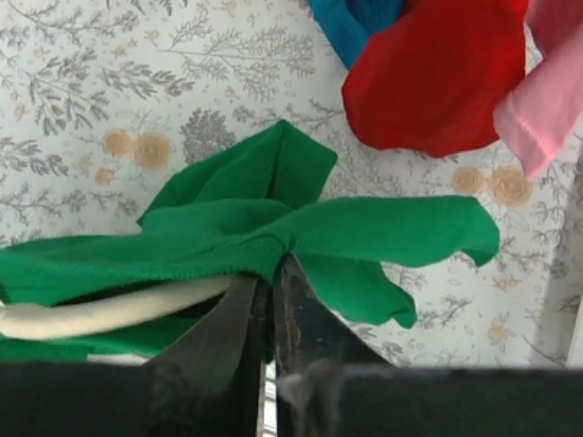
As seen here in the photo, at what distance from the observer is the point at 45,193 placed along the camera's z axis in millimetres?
596

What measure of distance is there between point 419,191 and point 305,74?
6.51 inches

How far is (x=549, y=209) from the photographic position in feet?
1.770

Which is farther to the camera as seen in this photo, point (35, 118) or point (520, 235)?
point (35, 118)

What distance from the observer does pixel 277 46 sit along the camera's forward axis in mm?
581

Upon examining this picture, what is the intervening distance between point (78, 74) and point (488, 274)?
47.3 cm

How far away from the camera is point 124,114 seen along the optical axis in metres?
0.593

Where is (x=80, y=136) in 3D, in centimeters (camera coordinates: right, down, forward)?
(-22.8, -8.9, 59.7)

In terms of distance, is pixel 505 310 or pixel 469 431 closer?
pixel 469 431

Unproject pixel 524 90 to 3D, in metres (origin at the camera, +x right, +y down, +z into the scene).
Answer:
(0.122, -0.067, 0.294)

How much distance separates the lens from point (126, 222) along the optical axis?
22.98 inches

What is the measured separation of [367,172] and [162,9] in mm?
284

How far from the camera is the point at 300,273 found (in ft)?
0.412

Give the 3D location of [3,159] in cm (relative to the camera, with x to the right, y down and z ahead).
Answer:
(-31.6, -6.5, 60.4)

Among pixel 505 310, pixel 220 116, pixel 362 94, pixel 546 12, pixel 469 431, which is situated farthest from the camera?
pixel 220 116

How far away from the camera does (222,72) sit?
0.585 metres

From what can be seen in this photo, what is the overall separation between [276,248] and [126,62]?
52.4 cm

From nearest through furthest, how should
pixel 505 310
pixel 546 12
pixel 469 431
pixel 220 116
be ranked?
pixel 469 431 < pixel 546 12 < pixel 505 310 < pixel 220 116

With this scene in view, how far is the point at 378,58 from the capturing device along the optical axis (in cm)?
37.5

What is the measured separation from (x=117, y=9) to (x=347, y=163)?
1.001ft

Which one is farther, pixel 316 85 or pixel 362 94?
pixel 316 85

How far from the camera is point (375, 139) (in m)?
0.462

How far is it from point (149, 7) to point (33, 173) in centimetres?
22.0
